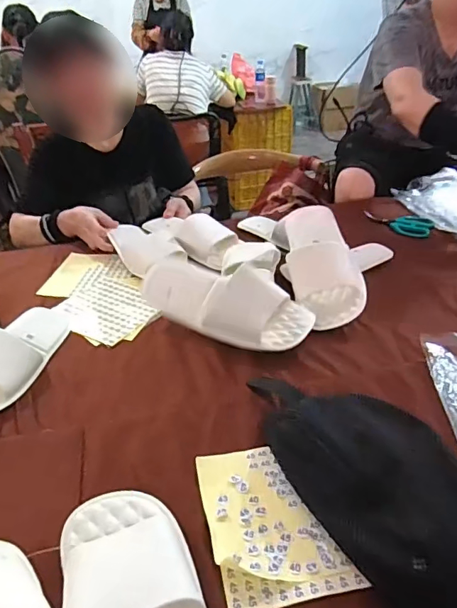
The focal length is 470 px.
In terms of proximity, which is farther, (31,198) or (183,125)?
(183,125)

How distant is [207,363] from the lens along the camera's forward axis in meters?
0.690

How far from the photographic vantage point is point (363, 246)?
3.058 ft

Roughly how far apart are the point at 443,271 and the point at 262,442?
1.706ft

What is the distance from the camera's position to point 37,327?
0.752 metres

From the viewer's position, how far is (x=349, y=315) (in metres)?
0.728

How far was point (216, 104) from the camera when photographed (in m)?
2.555

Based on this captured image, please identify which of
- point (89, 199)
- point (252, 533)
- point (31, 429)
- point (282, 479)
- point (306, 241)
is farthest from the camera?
point (89, 199)

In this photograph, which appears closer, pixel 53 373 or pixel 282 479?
pixel 282 479

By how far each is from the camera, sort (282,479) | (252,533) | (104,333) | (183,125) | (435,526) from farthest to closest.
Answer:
(183,125) > (104,333) > (282,479) > (252,533) > (435,526)

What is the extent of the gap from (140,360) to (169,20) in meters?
2.150

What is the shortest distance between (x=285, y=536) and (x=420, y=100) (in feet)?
3.186

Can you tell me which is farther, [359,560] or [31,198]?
[31,198]

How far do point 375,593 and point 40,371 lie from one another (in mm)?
511

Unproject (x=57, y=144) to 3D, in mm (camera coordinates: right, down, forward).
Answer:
(-444, -413, 1214)

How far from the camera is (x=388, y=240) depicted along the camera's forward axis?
3.177 feet

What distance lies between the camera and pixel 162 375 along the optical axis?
0.678 metres

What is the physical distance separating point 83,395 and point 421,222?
0.810 m

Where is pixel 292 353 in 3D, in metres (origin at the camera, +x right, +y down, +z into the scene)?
(0.096, 0.073, 0.698)

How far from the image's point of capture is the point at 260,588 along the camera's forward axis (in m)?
0.419

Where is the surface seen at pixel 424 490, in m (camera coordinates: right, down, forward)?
(0.181, 0.173, 0.433)

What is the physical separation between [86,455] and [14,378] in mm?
180

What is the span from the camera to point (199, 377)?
66.8cm
